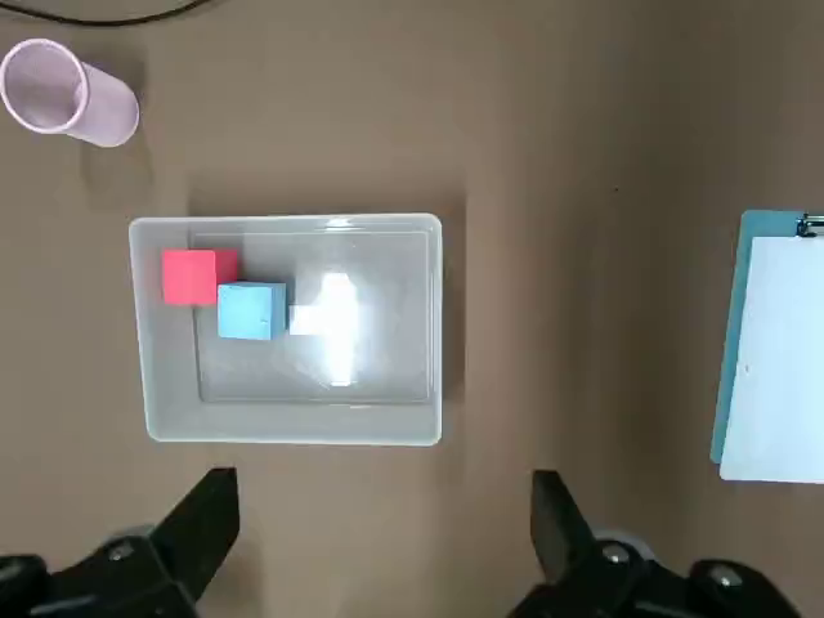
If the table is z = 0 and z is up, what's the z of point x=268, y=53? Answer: 0.0cm
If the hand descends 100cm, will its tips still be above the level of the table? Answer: no
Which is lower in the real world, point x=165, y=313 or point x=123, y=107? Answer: point x=123, y=107
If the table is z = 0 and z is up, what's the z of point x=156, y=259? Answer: 7.0cm
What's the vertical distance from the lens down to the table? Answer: 60.2cm
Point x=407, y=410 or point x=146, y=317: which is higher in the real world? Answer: point x=146, y=317
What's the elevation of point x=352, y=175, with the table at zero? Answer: 0.0cm
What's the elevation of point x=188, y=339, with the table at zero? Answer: 1.9cm
